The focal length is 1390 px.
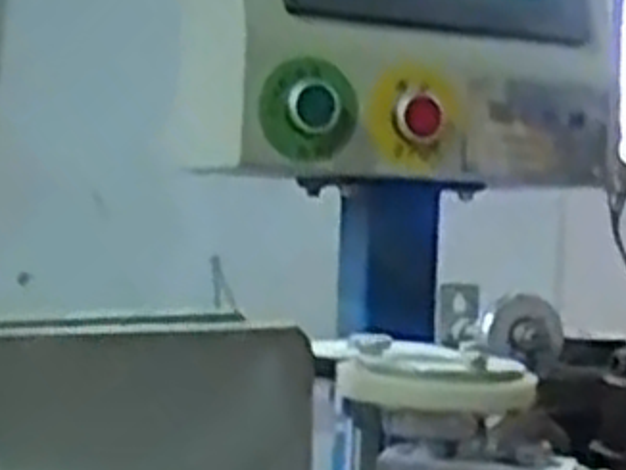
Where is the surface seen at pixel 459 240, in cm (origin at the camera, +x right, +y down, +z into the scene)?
(9.2, 0.4, 86.8)

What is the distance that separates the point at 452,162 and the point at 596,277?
14.9 cm

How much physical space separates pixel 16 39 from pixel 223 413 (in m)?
1.482

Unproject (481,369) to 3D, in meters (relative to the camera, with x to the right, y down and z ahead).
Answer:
(0.066, 0.053, 0.544)

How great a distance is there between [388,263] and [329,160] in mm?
89

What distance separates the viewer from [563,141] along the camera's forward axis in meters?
0.842

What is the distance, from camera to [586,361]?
2.157ft

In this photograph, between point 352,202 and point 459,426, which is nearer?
point 459,426

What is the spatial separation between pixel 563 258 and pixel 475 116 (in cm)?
13.1

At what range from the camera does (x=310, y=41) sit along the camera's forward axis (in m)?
0.781

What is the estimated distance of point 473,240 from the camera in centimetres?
87.4

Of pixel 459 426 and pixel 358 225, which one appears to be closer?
pixel 459 426

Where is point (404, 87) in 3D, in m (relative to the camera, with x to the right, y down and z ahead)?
(0.053, -0.086, 0.804)

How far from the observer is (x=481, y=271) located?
878 mm

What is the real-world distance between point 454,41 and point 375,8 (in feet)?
0.168

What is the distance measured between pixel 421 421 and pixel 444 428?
1.2cm

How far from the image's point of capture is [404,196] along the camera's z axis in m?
0.850

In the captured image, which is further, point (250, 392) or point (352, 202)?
point (352, 202)

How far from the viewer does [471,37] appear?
0.823 meters

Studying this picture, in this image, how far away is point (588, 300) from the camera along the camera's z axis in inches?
35.24

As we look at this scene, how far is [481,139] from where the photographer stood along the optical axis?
2.705ft
